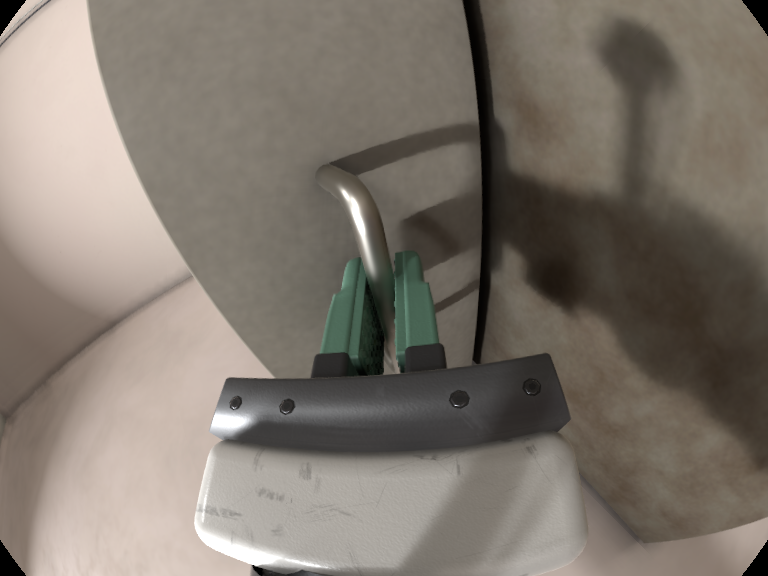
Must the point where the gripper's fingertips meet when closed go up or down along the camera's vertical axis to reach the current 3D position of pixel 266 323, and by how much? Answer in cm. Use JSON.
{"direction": "down", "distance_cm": 1.9}

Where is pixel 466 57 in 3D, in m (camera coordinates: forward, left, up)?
(0.100, -0.041, 0.115)

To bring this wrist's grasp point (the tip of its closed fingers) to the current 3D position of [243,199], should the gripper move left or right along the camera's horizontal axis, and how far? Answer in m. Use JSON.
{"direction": "left", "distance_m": 0.058}

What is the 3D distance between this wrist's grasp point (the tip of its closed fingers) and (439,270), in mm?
53

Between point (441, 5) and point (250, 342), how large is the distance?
0.638ft

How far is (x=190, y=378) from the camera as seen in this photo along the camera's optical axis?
39.1 centimetres

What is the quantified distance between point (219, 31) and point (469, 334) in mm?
264

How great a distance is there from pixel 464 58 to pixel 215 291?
163mm

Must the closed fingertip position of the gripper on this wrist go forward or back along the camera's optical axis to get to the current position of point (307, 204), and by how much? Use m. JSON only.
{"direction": "back", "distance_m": 0.021}

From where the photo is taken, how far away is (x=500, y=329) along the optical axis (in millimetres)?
241

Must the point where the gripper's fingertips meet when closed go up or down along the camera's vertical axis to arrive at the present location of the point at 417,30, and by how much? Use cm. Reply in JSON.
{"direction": "up", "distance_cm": 11.2}

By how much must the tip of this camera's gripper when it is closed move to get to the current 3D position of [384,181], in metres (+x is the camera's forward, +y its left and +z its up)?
(-0.010, 0.002, 0.048)

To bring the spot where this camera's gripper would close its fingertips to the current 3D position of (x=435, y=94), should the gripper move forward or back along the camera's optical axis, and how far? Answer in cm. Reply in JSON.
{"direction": "back", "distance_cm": 2.5}

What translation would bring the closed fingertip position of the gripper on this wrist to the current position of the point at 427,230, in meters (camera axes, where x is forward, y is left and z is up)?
(0.019, -0.022, 0.031)

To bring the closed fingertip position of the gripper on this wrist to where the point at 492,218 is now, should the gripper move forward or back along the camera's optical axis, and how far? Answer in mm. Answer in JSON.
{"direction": "forward", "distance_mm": 55}

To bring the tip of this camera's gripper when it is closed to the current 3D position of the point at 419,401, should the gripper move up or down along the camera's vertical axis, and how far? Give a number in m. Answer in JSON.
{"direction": "down", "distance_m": 0.027}

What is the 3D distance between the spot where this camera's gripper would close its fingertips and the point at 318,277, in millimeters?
35

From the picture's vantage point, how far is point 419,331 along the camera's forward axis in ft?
0.272

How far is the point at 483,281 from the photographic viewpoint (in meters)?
0.234

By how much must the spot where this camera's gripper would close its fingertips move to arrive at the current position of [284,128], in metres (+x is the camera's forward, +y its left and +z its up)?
(-0.043, 0.040, 0.059)
